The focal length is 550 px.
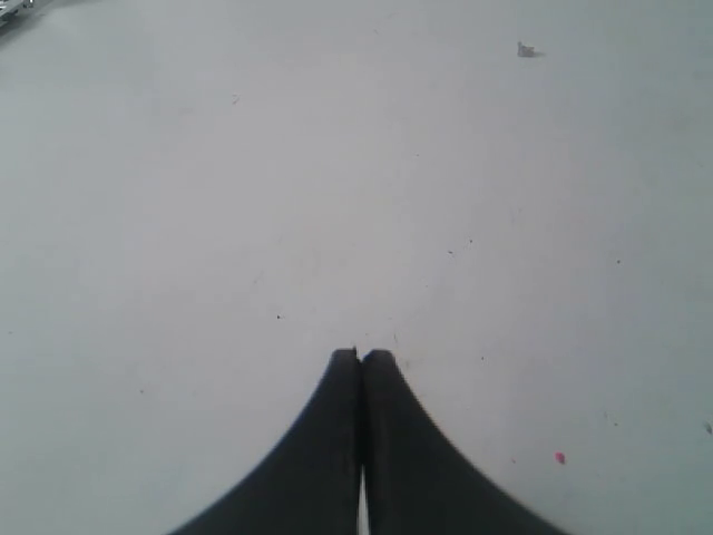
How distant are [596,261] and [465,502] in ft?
0.95

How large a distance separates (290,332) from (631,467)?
172 mm

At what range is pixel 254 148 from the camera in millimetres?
436

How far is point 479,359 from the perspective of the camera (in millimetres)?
279

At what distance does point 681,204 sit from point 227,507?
368mm

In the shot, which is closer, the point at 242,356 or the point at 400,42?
the point at 242,356

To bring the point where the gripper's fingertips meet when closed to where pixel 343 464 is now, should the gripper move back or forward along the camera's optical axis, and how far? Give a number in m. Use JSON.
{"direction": "back", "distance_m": 0.045}

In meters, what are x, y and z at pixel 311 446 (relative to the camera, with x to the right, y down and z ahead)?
(-0.006, 0.029, 0.079)

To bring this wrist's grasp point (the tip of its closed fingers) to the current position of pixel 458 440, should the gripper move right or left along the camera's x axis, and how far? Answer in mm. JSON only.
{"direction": "right", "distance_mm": 45}

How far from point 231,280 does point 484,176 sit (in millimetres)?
189

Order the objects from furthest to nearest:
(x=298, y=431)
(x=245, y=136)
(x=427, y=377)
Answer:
(x=245, y=136) → (x=427, y=377) → (x=298, y=431)

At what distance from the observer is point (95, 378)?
288 mm

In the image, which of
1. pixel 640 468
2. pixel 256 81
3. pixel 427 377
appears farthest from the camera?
pixel 256 81

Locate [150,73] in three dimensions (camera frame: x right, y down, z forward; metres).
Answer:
(-0.202, -0.169, 0.549)

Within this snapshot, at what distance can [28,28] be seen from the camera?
659mm

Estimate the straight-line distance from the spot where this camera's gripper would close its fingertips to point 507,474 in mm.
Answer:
149

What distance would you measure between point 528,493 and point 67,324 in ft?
0.85

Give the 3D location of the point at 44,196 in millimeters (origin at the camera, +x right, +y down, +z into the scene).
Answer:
(-229, -34, 409)

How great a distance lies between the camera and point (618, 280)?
12.23 inches

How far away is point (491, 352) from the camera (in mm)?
282

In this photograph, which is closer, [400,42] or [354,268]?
[354,268]

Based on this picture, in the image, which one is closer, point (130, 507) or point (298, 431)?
point (298, 431)

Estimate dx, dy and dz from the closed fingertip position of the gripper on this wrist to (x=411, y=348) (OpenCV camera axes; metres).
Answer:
(0.028, 0.023, 0.167)

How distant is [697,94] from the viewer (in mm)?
447

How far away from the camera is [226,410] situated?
0.881ft

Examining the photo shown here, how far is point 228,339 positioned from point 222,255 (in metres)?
0.07

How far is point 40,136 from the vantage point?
0.47 meters
